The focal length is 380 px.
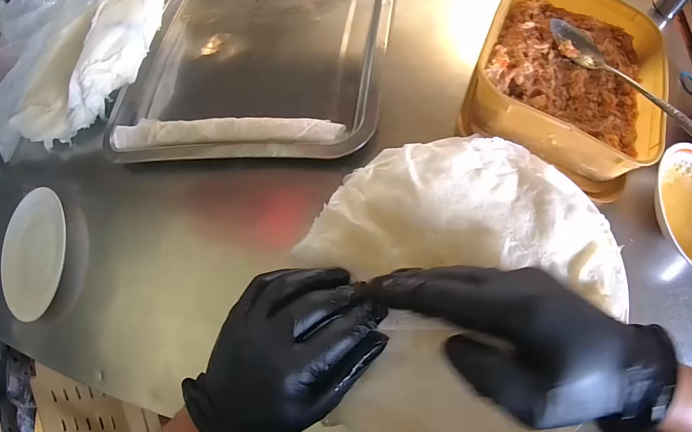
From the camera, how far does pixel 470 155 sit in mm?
268

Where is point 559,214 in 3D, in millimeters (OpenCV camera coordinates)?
(156, -5, 248)

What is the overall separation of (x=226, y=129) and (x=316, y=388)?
0.745 ft

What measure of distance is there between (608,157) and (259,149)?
283 mm

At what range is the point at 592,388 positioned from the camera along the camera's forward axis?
5.44 inches

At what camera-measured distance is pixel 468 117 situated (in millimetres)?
303

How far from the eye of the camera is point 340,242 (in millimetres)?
267

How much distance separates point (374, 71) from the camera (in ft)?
1.041

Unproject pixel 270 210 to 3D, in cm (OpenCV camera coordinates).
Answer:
(-9.2, -0.8, 45.8)

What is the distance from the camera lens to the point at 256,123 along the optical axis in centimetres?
31.3

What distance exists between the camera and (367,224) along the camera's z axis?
0.267m

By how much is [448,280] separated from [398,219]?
9.0cm

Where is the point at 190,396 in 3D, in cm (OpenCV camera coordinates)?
(-10.5, 11.1, 21.1)

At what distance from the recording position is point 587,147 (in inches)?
9.34

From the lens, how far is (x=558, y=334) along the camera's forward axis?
0.146m
